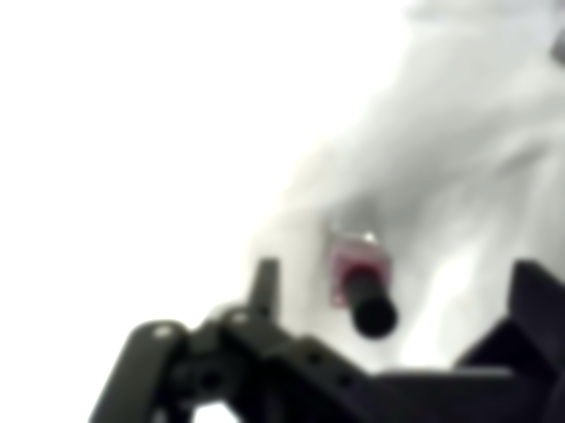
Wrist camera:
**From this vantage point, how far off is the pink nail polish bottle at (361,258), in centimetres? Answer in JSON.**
{"estimate_cm": 18.7}

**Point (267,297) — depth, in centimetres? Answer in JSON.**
{"estimate_cm": 12.8}

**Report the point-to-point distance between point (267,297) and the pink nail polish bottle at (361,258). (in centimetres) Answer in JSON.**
{"estimate_cm": 7.0}

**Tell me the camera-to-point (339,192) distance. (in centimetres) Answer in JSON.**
{"estimate_cm": 22.7}

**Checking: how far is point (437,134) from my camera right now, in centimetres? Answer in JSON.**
{"estimate_cm": 21.8}

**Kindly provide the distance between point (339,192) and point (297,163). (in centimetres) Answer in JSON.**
{"estimate_cm": 2.7}

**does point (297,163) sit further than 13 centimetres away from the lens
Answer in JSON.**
{"estimate": true}

